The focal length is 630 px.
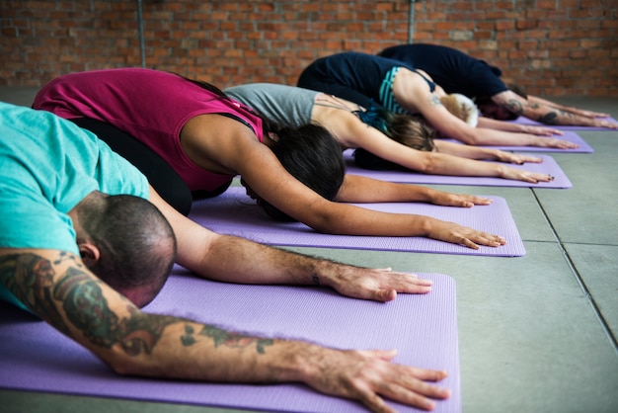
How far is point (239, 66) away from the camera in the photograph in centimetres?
765

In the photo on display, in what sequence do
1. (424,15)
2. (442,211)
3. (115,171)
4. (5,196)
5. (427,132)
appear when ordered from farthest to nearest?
1. (424,15)
2. (427,132)
3. (442,211)
4. (115,171)
5. (5,196)

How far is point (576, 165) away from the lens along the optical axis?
3.88m

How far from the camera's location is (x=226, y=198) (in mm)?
3139

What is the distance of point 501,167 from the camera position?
3.51m

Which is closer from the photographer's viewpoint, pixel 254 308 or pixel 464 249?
pixel 254 308

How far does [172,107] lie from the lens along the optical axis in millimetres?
2385

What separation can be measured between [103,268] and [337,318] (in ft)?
2.21

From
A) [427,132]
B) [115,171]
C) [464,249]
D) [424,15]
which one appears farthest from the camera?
[424,15]

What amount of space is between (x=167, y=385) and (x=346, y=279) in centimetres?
68

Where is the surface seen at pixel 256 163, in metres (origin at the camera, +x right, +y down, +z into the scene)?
(-0.19, -0.15, 2.25)

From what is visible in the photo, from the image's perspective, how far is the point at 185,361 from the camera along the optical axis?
51.5 inches

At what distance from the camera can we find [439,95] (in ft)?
14.6

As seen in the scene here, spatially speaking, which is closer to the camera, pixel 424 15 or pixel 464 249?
pixel 464 249

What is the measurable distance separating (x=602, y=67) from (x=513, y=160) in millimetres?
3981

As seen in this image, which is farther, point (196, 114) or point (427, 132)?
point (427, 132)

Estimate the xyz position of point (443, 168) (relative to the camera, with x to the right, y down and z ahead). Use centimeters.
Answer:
(77, -22, 356)

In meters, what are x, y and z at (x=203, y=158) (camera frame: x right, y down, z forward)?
(-0.41, -0.18, 2.41)

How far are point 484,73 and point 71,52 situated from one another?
17.7 ft

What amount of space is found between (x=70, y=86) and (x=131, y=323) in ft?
5.13

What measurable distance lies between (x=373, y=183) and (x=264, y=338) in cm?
173

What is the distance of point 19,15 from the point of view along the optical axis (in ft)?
26.0

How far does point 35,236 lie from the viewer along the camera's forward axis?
1.25 meters
